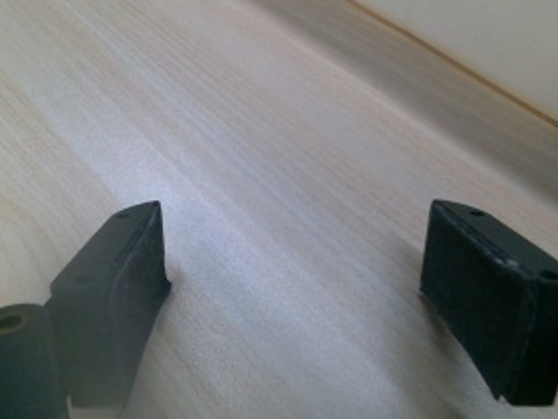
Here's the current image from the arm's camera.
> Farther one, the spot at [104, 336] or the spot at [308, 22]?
The spot at [308, 22].
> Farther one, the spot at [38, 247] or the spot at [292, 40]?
The spot at [292, 40].
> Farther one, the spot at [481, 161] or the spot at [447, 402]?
The spot at [481, 161].
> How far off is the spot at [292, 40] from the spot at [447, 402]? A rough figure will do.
5 inches.
